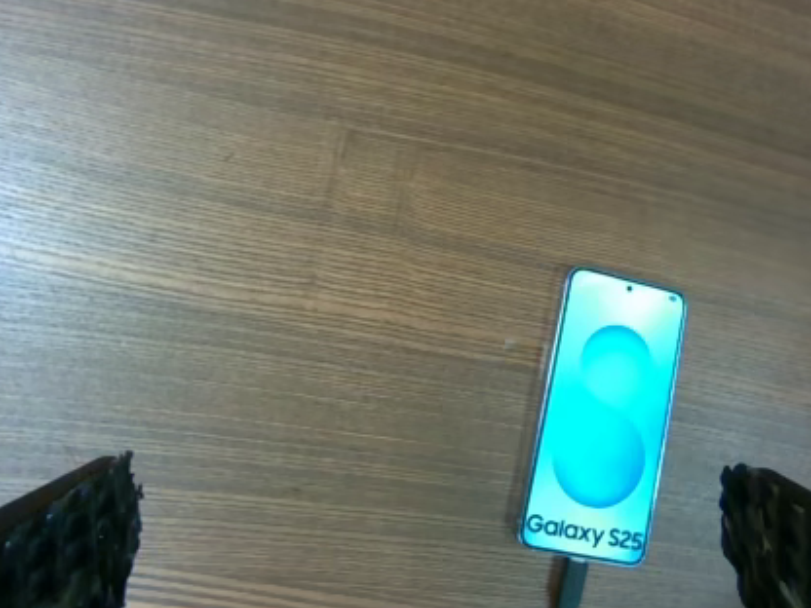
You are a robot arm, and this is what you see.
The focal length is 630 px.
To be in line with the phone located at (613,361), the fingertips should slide 9.0 cm right.
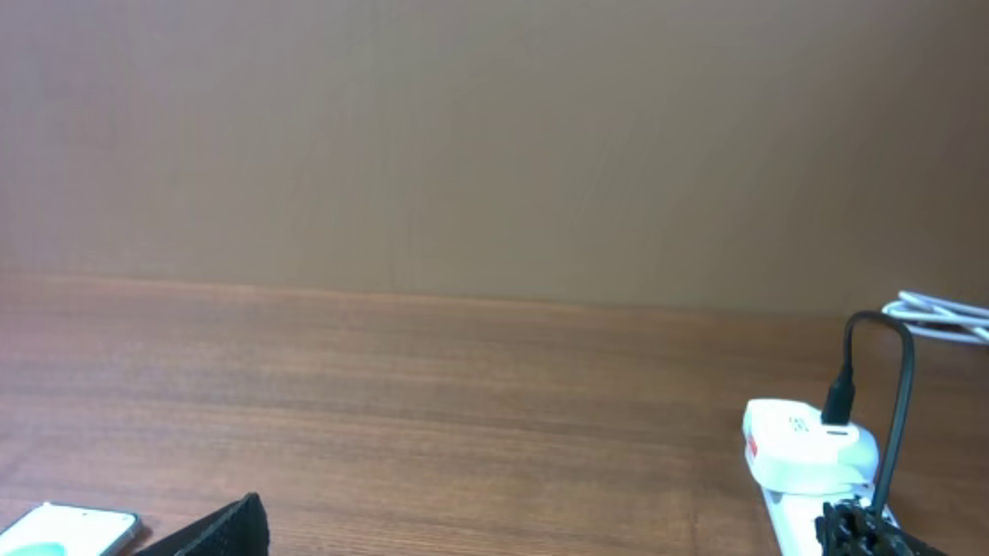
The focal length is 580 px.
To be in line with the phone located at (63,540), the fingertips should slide 26.7 cm left.
